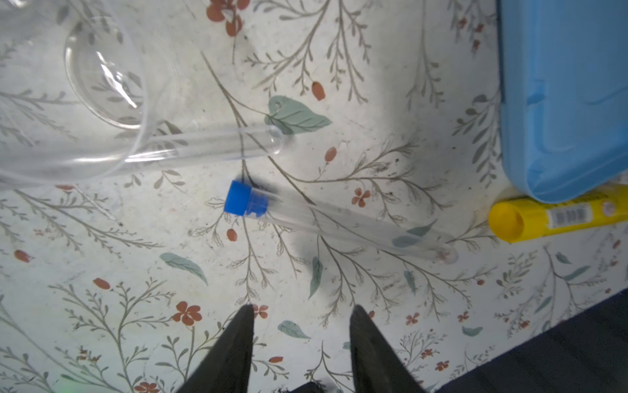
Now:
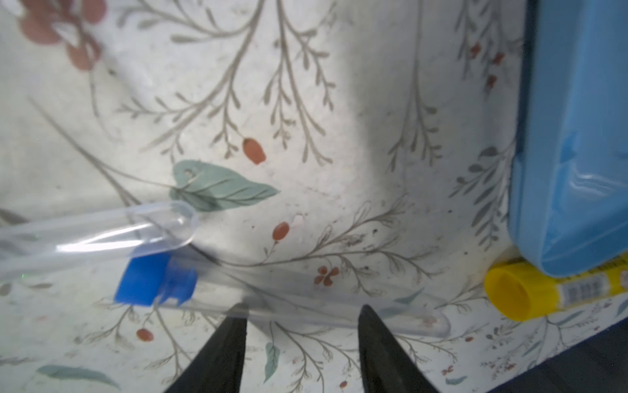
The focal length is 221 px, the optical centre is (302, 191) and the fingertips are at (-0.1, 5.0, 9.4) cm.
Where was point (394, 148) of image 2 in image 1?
[410, 93]
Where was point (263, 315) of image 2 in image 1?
[313, 229]
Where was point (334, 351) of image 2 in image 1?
[365, 275]
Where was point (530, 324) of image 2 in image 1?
[537, 273]
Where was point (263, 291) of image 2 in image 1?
[315, 206]
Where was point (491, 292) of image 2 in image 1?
[494, 225]
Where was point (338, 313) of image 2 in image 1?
[369, 236]
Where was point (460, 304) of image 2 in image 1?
[468, 240]
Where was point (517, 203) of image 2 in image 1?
[506, 141]
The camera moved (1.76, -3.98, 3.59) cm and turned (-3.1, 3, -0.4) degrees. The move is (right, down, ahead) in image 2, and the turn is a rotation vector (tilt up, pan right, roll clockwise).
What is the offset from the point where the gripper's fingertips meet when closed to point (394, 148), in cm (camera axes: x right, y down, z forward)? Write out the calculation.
In image 1: (410, 93)
Lens distortion: small
With the camera's turn undone = (410, 93) rotated by (3.1, -3, 0.4) degrees = (399, 82)
Parallax in y = 82 - 148 = -66 px
Pixels from centre = 82 - 191 = -109 px
Depth = (focal length · move down - pixels from centre · move ahead) / parallax = (221 · (-3.98) - (-109) · 3.59) / (-66) = (-879.58 - (-391.31)) / (-66) = -488.27 / (-66) = 7.4 cm
Right of the camera = (x - centre x) · depth / focal length = (394 - 302) · 7.4 / 221 = 3.1 cm
Down from the camera = (y - centre y) · depth / focal length = (148 - 191) · 7.4 / 221 = -1.4 cm
Offset = (right, down, depth) - fingertips = (3.1, -1.4, 7.4) - (-0.1, 5.0, 9.4) = (3.2, -6.4, -2.0) cm
If I closed now, would that point be between the fingertips? no
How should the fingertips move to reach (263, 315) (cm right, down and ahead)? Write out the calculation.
In image 1: (313, 229)
Lens distortion: small
With the camera's turn undone = (313, 229) rotated by (3.1, -3, 0.4) degrees = (301, 217)
Parallax in y = 217 - 315 = -98 px
Pixels from centre = 217 - 191 = 26 px
Depth = (focal length · move down - pixels from centre · move ahead) / parallax = (221 · (-3.98) - 26 · 3.59) / (-98) = (-879.58 - 93.34) / (-98) = -972.92 / (-98) = 9.9 cm
Right of the camera ≈ -1.7 cm
Down from the camera ≈ 5.2 cm
Offset = (right, down, depth) - fingertips = (-1.7, 5.2, 9.9) - (-0.1, 5.0, 9.4) = (-1.6, 0.2, 0.5) cm
If I closed now, would that point be between the fingertips? yes
